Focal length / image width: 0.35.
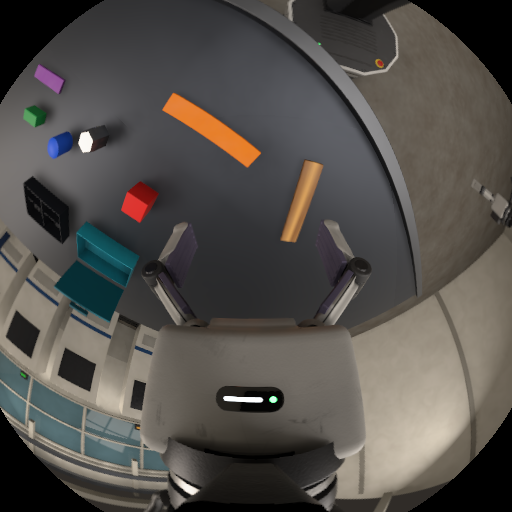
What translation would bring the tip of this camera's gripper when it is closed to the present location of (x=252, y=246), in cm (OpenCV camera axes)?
(-0.8, -0.3, 27.3)

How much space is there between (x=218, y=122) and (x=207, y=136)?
2.9cm

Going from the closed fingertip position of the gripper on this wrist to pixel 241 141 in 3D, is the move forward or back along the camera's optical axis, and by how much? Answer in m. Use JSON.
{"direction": "forward", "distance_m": 0.105}

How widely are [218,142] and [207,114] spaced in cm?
5.1

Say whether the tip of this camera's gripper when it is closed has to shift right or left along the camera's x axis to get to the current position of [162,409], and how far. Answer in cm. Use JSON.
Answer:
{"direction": "left", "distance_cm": 2.8}

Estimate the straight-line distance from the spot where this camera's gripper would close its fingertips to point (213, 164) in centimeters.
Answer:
20.8

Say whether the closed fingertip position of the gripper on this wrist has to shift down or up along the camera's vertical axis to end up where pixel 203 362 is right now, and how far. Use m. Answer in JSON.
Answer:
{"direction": "down", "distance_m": 0.051}

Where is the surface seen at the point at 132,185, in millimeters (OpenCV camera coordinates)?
(-252, -144, 286)

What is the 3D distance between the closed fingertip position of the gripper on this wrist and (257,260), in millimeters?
307

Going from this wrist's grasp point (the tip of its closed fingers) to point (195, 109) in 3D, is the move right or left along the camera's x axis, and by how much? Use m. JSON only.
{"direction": "left", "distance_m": 0.091}

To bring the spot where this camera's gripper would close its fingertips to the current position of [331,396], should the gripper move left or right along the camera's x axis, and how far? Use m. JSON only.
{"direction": "right", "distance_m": 0.022}

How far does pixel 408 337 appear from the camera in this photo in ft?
7.901

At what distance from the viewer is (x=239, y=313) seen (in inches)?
25.37

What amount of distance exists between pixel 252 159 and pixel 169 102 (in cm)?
17.1

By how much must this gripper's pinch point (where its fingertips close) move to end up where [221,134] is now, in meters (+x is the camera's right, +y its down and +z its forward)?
(-0.053, -0.170, 0.095)

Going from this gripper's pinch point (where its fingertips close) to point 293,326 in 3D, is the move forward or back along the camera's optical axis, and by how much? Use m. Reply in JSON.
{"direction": "back", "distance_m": 0.076}

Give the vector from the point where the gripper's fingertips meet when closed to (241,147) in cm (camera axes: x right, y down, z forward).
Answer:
(-2.3, -15.3, 11.2)

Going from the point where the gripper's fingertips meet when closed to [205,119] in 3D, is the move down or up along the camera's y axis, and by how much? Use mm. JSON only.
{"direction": "up", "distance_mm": 190}

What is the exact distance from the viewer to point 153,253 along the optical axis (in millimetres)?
424

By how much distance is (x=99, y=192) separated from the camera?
0.284m
